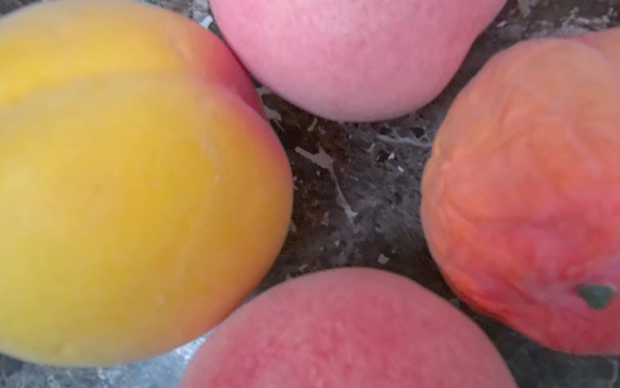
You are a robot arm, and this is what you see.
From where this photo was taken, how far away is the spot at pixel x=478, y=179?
0.080 m.
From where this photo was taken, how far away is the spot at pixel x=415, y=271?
0.135 m.
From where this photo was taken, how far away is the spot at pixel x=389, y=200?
0.140 m.
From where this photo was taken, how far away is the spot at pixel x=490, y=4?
0.094 m.
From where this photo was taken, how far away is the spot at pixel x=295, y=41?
0.092 m.
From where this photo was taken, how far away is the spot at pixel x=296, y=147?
0.148 m.
